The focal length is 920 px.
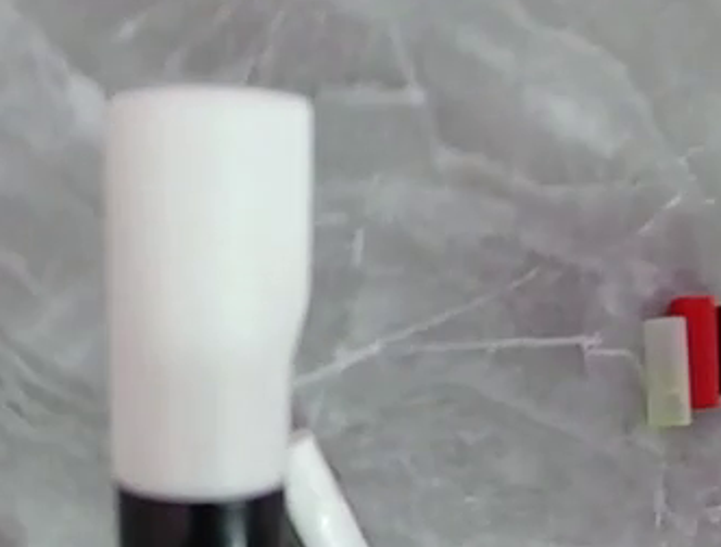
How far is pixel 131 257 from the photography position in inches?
2.62

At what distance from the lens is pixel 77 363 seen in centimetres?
20.8

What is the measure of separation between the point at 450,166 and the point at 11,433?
14.7cm

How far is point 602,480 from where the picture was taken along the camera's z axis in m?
0.28

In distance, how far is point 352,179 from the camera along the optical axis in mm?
254

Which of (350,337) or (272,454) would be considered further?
(350,337)

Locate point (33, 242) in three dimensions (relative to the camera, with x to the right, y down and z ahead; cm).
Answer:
(-7.7, -0.9, 20.8)

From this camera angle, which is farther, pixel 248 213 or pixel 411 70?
pixel 411 70

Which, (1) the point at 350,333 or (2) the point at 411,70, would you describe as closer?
(1) the point at 350,333

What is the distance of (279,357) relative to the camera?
0.07 metres

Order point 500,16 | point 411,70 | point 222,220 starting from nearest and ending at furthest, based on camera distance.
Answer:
point 222,220 → point 411,70 → point 500,16

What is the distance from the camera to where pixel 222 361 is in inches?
2.61

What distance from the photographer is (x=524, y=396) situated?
0.27 m

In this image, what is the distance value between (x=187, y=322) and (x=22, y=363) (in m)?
0.15

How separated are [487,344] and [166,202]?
8.26 inches

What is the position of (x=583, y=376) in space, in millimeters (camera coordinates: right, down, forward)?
(72, 31, 284)

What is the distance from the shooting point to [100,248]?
0.708ft

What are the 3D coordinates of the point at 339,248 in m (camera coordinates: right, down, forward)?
(-0.006, -0.007, 0.248)

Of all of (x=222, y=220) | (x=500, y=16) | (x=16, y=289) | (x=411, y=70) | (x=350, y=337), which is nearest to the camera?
(x=222, y=220)

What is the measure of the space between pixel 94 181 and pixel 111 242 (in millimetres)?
158

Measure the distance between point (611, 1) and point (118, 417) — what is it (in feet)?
0.99

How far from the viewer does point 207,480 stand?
0.219 feet
